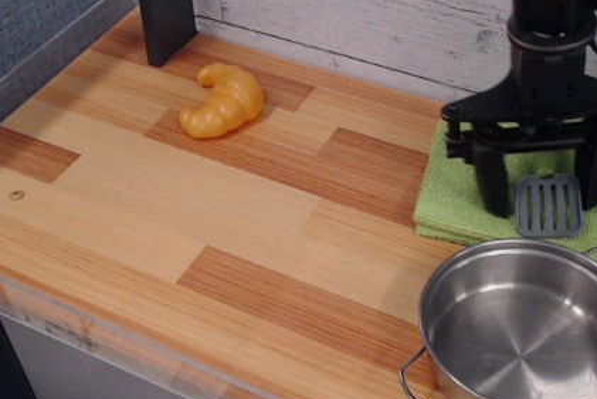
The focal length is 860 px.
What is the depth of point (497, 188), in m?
0.450
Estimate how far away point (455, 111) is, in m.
0.432
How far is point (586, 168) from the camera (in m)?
0.465
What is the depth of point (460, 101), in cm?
43.7
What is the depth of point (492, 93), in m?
0.438
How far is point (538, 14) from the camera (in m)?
0.384
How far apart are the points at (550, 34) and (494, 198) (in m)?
0.100
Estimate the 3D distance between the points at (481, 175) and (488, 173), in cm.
0.4
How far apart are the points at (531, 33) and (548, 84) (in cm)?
2.8
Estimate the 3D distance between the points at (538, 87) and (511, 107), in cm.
2.3
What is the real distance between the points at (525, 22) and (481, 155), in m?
0.073
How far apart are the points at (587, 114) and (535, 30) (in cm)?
5.5
